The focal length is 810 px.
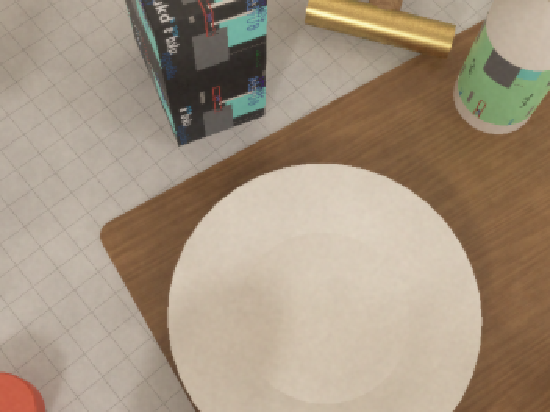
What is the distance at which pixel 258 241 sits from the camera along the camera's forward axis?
55.1 centimetres

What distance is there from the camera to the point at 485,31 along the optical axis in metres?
0.51

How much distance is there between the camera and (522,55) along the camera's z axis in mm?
490

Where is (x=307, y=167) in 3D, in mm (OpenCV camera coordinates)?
(22, -26, 552)

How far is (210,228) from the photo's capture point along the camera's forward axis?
53.9cm

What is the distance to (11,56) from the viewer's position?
605mm

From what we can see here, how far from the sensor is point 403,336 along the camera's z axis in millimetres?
534

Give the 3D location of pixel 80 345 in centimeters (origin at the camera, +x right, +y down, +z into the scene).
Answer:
(-12.5, 9.0, 53.4)

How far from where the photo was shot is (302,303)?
540mm

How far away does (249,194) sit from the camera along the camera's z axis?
0.55 m

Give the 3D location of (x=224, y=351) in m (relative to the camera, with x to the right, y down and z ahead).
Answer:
(-0.032, 0.093, 0.524)

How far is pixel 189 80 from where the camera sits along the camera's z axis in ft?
1.65
